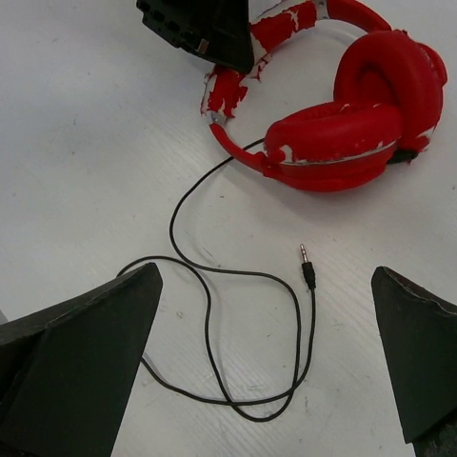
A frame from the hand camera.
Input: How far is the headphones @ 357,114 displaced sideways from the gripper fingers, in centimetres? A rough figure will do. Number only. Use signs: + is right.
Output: 5
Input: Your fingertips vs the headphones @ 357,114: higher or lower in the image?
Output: lower
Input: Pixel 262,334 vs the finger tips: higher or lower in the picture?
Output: lower
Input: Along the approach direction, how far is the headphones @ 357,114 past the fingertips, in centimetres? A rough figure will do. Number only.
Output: 12
